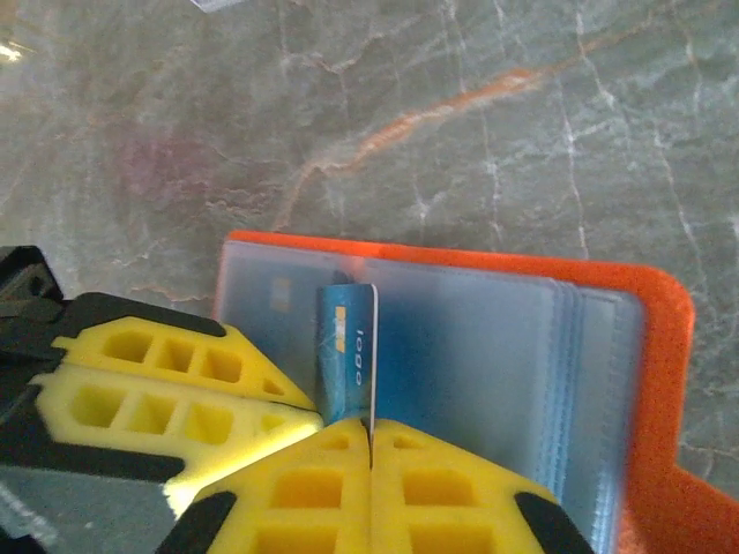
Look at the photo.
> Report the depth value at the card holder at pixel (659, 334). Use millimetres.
roughly 87 millimetres
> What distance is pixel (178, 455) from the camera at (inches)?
roughly 3.7 inches
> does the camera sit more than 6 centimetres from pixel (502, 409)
yes
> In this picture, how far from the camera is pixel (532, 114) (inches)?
roughly 4.2 inches
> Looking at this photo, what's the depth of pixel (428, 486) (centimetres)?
roughly 7.2 centimetres
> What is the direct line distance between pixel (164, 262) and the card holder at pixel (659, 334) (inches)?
roughly 7.2 inches
